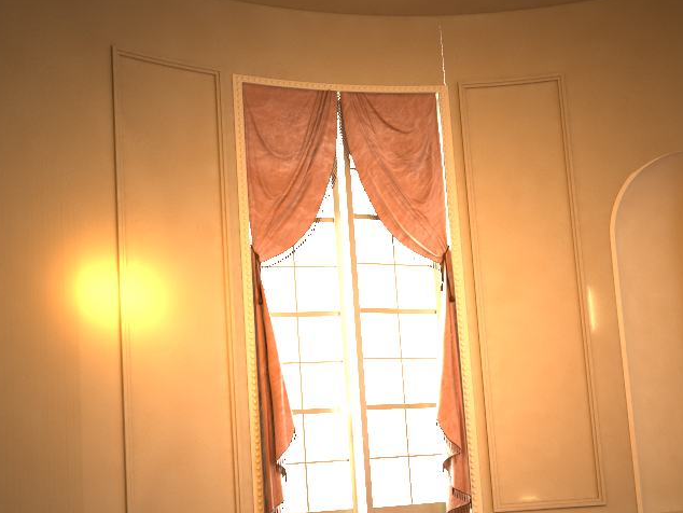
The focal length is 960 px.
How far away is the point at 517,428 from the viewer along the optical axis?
5.91 m

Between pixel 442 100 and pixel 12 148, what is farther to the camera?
pixel 442 100

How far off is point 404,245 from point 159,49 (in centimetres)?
190

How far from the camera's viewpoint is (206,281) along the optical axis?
18.6 ft

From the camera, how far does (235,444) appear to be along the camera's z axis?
5.50 meters

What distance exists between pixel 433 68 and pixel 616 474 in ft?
9.50

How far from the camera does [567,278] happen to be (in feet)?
20.0

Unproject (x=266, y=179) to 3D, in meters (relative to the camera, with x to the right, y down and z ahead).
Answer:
(-0.46, -0.47, 6.00)

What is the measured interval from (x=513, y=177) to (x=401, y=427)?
1786mm

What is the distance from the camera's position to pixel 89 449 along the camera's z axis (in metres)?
5.01

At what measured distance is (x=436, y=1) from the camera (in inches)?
251

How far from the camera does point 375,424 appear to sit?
5954 mm

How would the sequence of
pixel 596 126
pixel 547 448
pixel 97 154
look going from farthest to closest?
pixel 596 126 → pixel 547 448 → pixel 97 154

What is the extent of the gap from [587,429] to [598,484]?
1.13 ft

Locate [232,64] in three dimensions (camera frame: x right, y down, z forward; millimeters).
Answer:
(-675, -1185, 6112)

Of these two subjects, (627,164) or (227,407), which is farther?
(627,164)

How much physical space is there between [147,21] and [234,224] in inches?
51.1

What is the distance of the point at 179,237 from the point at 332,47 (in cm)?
170

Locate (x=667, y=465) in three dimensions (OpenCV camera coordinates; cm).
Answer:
(211, 134, 602)

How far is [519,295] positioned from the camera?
6103 millimetres

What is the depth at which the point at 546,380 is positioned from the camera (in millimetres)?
5966

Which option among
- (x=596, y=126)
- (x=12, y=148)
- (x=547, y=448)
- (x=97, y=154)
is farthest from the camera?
(x=596, y=126)

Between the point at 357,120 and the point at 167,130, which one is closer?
the point at 167,130
